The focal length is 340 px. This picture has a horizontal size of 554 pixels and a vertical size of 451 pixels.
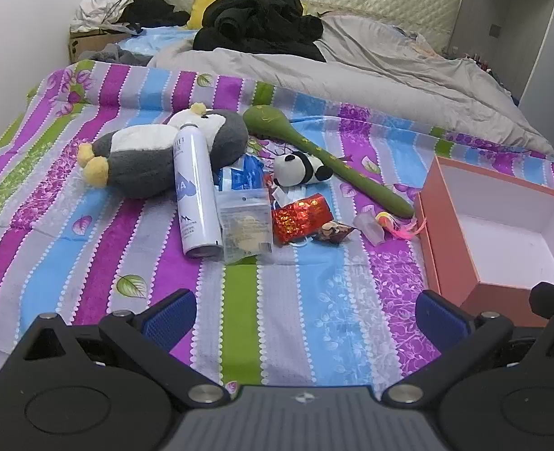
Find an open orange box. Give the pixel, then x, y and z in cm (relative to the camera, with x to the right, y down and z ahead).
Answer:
[520, 242], at (50.6, 3.9, 57.4)

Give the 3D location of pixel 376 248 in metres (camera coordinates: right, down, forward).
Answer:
(0.163, 0.039, 0.538)

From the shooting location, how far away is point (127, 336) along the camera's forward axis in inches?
3.16

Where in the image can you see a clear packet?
[246, 224]

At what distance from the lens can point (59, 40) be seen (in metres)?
1.316

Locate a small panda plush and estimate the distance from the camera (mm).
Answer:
(301, 168), 605 mm

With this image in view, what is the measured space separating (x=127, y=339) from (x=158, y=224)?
0.471m

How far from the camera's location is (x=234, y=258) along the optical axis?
47.7cm

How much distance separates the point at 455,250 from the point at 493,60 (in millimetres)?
2229

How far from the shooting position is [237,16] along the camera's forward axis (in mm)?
1026

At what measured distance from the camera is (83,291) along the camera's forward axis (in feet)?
1.332

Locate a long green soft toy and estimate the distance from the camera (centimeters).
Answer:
[330,155], 67.4 centimeters

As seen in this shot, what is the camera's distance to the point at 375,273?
19.29 inches

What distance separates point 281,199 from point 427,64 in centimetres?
90.6

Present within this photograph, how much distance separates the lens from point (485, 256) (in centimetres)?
53.6

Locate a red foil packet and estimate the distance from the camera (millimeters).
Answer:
(301, 217), 531 millimeters

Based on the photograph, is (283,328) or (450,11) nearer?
(283,328)

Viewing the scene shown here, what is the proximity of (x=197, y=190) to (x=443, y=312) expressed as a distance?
42.6 cm

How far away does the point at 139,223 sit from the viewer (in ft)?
1.707

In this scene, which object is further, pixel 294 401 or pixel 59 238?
pixel 59 238

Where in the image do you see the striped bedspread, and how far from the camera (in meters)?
(299, 310), 0.436 meters

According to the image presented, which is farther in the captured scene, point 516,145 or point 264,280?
point 516,145

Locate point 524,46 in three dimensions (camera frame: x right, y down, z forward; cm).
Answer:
(153.7, -113.0, 148.0)
